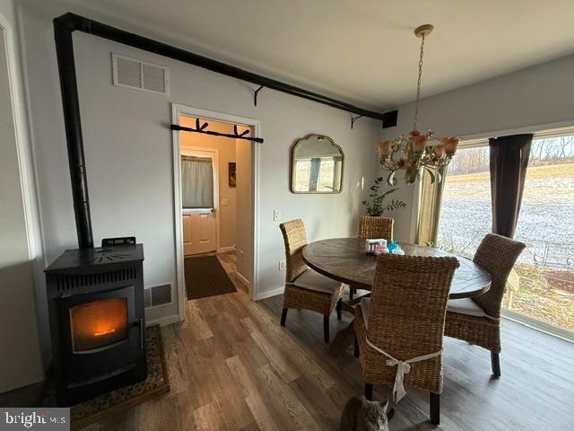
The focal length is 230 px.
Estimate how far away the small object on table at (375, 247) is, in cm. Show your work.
Edge pixels: (365, 247), (387, 247)
True span ≈ 19.3 cm
Span in the image = 387 − 365 = 22 px
Depth = focal length × true span / span in the image = 230 × 19.3 / 22 = 201.8 cm
